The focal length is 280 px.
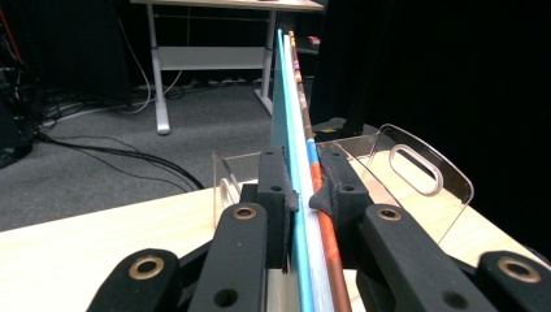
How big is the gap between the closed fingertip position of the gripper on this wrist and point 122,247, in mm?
318

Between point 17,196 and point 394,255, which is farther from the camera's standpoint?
point 17,196

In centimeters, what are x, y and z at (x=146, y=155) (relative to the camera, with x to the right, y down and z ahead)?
(-65.8, -0.4, 143.2)

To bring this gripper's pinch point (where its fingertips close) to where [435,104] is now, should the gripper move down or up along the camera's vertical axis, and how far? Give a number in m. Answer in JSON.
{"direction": "up", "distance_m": 0.185}

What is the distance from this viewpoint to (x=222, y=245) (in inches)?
2.40

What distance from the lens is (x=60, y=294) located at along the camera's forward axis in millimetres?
290

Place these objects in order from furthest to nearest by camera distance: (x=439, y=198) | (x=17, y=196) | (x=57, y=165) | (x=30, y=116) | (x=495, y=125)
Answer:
(x=30, y=116)
(x=57, y=165)
(x=17, y=196)
(x=495, y=125)
(x=439, y=198)

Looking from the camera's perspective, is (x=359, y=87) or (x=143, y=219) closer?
(x=143, y=219)

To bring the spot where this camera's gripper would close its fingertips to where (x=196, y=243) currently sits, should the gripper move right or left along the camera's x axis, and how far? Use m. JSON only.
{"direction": "left", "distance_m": 0.110}

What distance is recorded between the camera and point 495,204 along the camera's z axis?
81.3 cm

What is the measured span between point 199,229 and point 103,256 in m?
0.114

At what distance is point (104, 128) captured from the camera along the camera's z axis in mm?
1580

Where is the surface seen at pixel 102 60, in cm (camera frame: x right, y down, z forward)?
(-89.2, -49.2, 144.0)

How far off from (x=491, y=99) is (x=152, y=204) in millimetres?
900

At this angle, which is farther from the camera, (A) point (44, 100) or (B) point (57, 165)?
(A) point (44, 100)

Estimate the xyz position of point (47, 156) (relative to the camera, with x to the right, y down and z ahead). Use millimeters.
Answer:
(-1093, 3, 1340)

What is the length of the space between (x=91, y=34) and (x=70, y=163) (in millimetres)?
634

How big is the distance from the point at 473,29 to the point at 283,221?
100.2 cm

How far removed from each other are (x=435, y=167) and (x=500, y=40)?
673 millimetres

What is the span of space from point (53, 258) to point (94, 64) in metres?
1.469

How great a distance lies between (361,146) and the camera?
0.386 metres

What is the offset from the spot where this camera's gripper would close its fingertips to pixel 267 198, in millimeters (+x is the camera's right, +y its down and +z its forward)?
(-12, 4, -35)

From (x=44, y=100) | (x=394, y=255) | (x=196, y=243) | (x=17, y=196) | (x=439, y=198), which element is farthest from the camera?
(x=44, y=100)

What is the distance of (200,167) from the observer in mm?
1416

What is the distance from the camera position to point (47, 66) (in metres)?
1.563

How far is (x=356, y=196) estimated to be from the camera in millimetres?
76

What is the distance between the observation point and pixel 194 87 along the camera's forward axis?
84.99 inches
